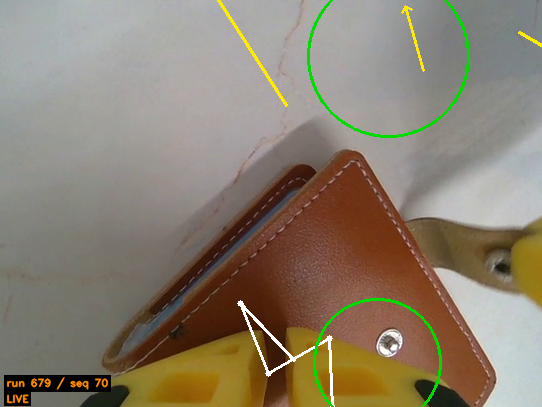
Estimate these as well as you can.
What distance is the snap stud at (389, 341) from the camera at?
4.2 inches.
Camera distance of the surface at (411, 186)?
5.0 inches.
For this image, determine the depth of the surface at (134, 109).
3.4 inches.
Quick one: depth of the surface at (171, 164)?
3.6 inches.
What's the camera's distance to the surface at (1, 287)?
3.1 inches.
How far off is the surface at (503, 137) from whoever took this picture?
5.7 inches.
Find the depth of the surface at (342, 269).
3.8 inches.
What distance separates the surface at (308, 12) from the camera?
4.1 inches.
